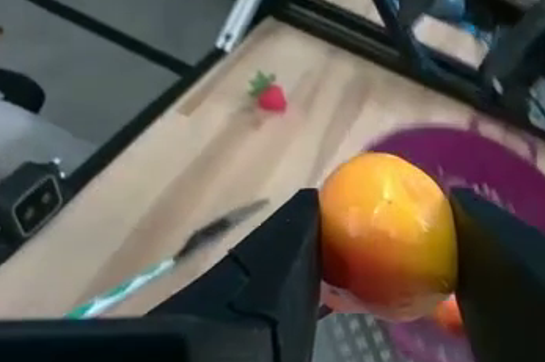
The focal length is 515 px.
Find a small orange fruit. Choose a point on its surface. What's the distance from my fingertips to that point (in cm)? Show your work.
Where the fingertips would meet: at (395, 215), depth ≈ 10.9 cm
Small orange fruit: at (386, 239), depth ≈ 9.0 cm
Forward = object depth − fingertip depth = 9.0 − 10.9 = -1.9 cm
Right of the fingertips ≈ -0.3 cm
Down from the fingertips ≈ 0.1 cm
Distance = √(forward² + right² + down²) = √((-1.9)² + (-0.3)² + 0.1²) = 1.9 cm
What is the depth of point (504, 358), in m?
0.076
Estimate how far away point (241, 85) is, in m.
0.628
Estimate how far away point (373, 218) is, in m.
0.092
